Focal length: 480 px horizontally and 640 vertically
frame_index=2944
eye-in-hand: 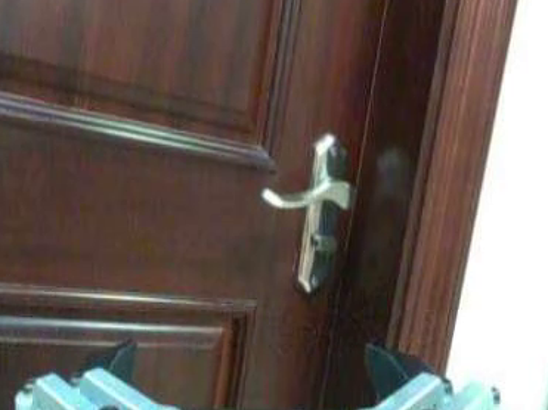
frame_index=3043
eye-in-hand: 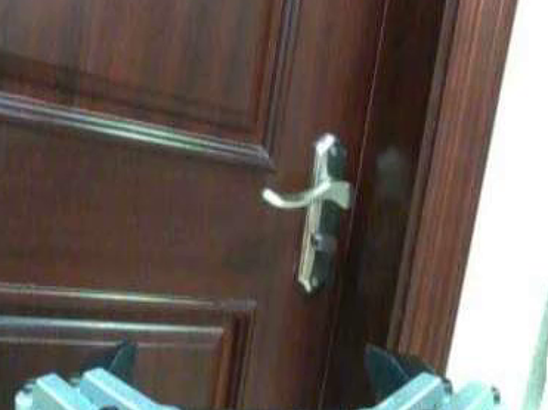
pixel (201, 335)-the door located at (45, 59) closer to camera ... the door located at (45, 59)
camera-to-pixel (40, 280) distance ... 45 cm
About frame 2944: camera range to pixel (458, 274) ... 53 cm
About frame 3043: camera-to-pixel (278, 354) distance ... 58 cm
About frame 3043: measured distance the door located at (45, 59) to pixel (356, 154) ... 35 cm
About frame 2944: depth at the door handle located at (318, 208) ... 56 cm
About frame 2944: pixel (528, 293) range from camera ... 63 cm
